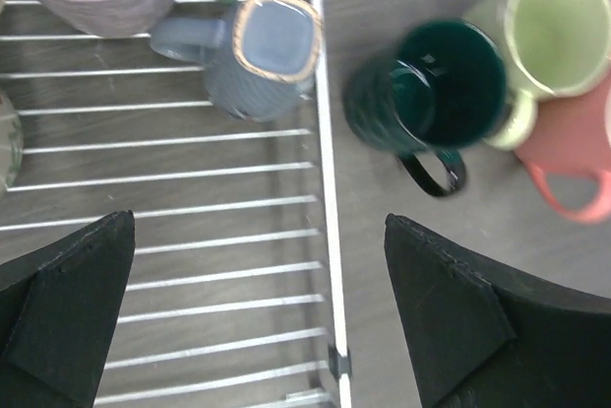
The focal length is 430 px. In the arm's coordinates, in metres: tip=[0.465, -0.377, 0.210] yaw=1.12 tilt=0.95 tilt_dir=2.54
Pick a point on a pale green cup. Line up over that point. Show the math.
Pale green cup: at (548, 19)
Going straight down, the gripper lands at: (211, 212)
Offset right in the picture ~ 0.253 m
Offset up in the picture ~ 0.149 m
Picture right, in the arm's axes = (cos(yaw), sin(yaw)) = (cos(1.12), sin(1.12)) = (0.436, 0.900)
Picture up, in the arm's axes = (-sin(yaw), cos(yaw)) = (-0.900, 0.436)
Move = offset right * picture right + offset up * picture up = 0.253 * (0.436, 0.900) + 0.149 * (-0.900, 0.436) = (-0.024, 0.293) m
New position = tip + move = (0.465, -0.377) + (-0.024, 0.293) = (0.441, -0.084) m
Distance to move = sqrt((-0.024)**2 + 0.293**2) = 0.294 m
Lined up already (within 0.02 m)? 0.294 >= 0.02, so no
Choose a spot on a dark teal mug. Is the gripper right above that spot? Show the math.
Dark teal mug: at (426, 92)
Going straight down, the gripper lands at: (211, 212)
Offset right in the picture ~ 0.175 m
Offset up in the picture ~ 0.099 m
Picture right, in the arm's axes = (cos(yaw), sin(yaw)) = (cos(1.12), sin(1.12)) = (0.436, 0.900)
Picture up, in the arm's axes = (-sin(yaw), cos(yaw)) = (-0.900, 0.436)
Move = offset right * picture right + offset up * picture up = 0.175 * (0.436, 0.900) + 0.099 * (-0.900, 0.436) = (-0.013, 0.201) m
New position = tip + move = (0.465, -0.377) + (-0.013, 0.201) = (0.452, -0.176) m
Distance to move = sqrt((-0.013)**2 + 0.201**2) = 0.201 m
Lined up (within 0.02 m)? 0.201 >= 0.02, so no
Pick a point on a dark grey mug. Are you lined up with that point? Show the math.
Dark grey mug: at (255, 47)
Going straight down, the gripper lands at: (211, 212)
Offset right in the picture ~ 0.008 m
Offset up in the picture ~ 0.080 m
Picture right, in the arm's axes = (cos(yaw), sin(yaw)) = (cos(1.12), sin(1.12)) = (0.436, 0.900)
Picture up, in the arm's axes = (-sin(yaw), cos(yaw)) = (-0.900, 0.436)
Move = offset right * picture right + offset up * picture up = 0.008 * (0.436, 0.900) + 0.080 * (-0.900, 0.436) = (-0.069, 0.042) m
New position = tip + move = (0.465, -0.377) + (-0.069, 0.042) = (0.396, -0.335) m
Distance to move = sqrt((-0.069)**2 + 0.042**2) = 0.081 m
Lined up (within 0.02 m)? 0.081 >= 0.02, so no
